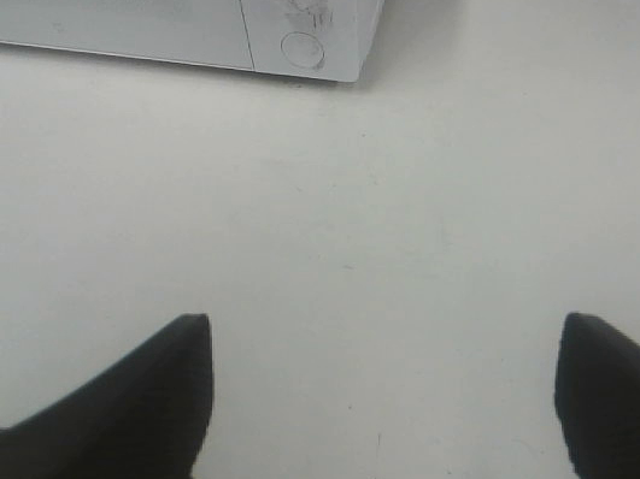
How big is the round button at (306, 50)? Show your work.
Actual size ≈ 3.5 cm
Edge pixels: (282, 50), (323, 50)
Size in the image = 323 - 282 = 41 px
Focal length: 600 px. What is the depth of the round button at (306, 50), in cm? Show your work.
Depth = focal length · actual size / size in the image = 600 · 3.5 / 41 = 51.2 cm
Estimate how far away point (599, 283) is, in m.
0.414
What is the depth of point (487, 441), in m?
0.347
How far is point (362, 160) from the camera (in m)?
0.487
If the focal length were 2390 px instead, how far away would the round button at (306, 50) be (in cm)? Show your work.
Depth = focal length · actual size / size in the image = 2390 · 3.5 / 41 = 204.0 cm
